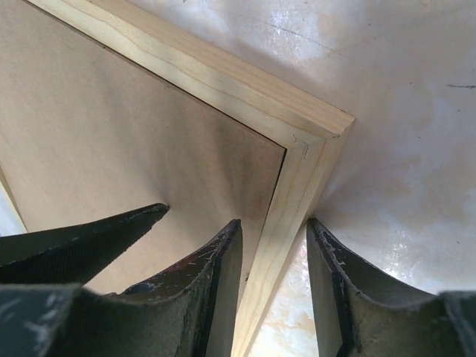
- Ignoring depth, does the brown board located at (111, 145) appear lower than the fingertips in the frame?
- No.
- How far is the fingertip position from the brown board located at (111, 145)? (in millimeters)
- I estimate 120mm.
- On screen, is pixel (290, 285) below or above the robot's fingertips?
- In the image, pixel (290, 285) is below the robot's fingertips.
